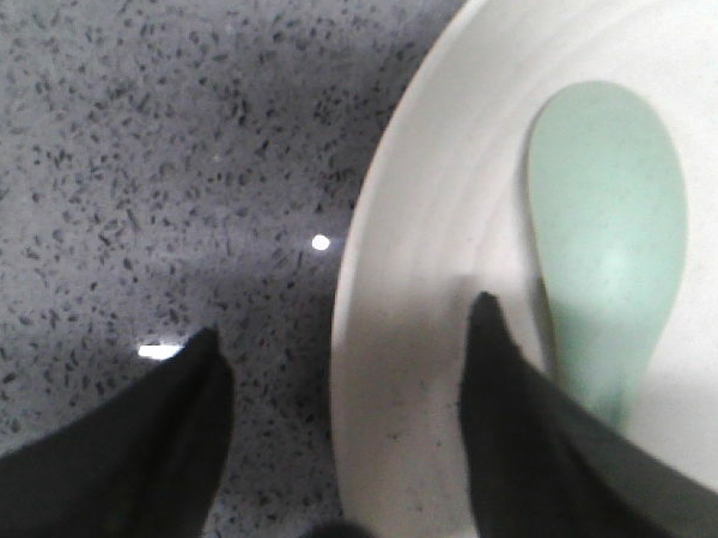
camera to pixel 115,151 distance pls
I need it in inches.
5.5 inches
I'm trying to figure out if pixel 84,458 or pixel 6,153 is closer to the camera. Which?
Pixel 84,458
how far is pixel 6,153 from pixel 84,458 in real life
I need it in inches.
3.8 inches
